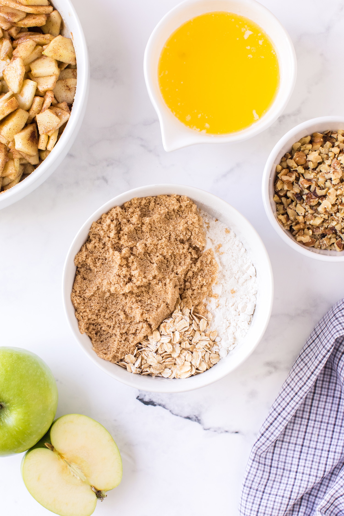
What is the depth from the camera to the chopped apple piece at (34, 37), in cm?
69.6
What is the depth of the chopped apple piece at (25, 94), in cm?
69.3
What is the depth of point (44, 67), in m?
0.693
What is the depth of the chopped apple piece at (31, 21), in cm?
69.1
